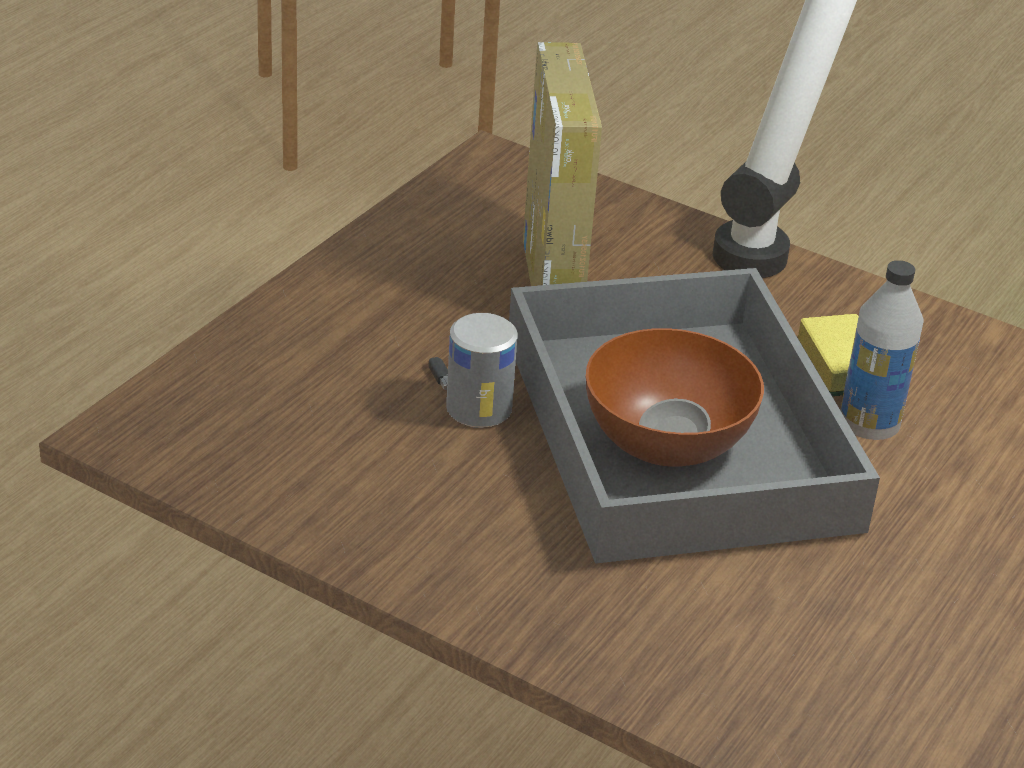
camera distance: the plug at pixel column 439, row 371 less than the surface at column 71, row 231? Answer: Yes
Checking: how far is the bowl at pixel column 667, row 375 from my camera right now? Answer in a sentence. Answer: The distance from the camera to the bowl at pixel column 667, row 375 is 2.26 meters.
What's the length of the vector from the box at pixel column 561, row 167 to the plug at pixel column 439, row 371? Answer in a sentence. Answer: The 3D distance between the box at pixel column 561, row 167 and the plug at pixel column 439, row 371 comes to 0.27 meters.
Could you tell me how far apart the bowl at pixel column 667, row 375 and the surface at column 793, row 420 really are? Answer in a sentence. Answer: Measured in 3D, the distance from the bowl at pixel column 667, row 375 to the surface at column 793, row 420 is 0.15 meters.
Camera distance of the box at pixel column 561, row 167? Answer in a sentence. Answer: The box at pixel column 561, row 167 lies at roughly 2.25 meters from the camera.
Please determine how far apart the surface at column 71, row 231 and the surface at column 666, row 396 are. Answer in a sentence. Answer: Taking depth into account, the surface at column 71, row 231 and the surface at column 666, row 396 are 1.68 meters apart.
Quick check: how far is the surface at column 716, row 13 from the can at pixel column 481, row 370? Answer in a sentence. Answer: The surface at column 716, row 13 and the can at pixel column 481, row 370 are 2.50 meters apart.
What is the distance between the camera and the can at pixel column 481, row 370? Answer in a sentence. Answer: The range from the camera to the can at pixel column 481, row 370 is 2.17 meters.
